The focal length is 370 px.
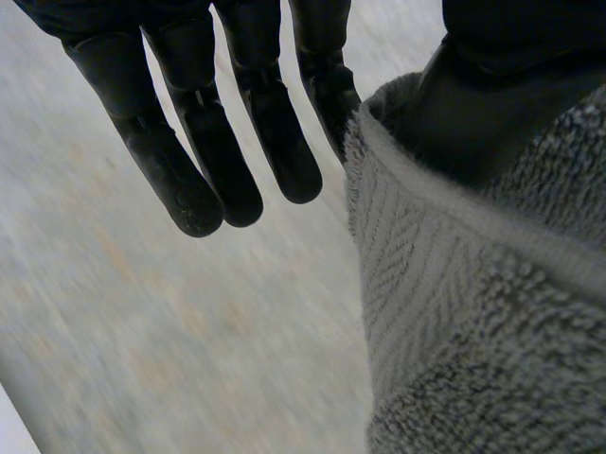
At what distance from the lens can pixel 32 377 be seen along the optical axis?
1.779 ft

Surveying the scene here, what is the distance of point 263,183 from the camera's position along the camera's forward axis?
2.144 feet

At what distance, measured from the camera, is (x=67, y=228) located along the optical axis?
23.57 inches

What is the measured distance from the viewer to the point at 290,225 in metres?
0.640

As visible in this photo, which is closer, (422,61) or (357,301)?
(357,301)

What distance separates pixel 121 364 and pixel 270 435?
0.818 feet

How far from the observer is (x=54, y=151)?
24.67 inches

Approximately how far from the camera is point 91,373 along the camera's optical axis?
552 mm

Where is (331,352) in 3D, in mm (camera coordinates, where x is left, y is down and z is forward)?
(-45, 197, 597)

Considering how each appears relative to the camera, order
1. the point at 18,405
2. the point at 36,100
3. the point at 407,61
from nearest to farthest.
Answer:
the point at 18,405, the point at 36,100, the point at 407,61

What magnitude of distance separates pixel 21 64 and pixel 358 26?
2.082 feet

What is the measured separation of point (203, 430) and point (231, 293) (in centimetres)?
20.6

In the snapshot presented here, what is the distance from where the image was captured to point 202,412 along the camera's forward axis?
1.822ft

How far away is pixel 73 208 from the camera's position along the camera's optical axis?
607 millimetres

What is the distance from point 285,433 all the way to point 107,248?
15.94 inches

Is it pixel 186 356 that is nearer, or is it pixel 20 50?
pixel 186 356

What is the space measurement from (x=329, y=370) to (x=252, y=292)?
174mm

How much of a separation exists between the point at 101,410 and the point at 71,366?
79 millimetres

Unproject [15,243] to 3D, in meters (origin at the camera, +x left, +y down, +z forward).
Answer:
(0.458, 0.021, 0.584)

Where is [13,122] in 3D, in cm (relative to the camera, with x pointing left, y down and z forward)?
(49.7, -18.5, 63.1)

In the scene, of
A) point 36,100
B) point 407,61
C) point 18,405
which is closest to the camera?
point 18,405

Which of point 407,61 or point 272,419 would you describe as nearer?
point 272,419

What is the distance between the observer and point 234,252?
2.028ft
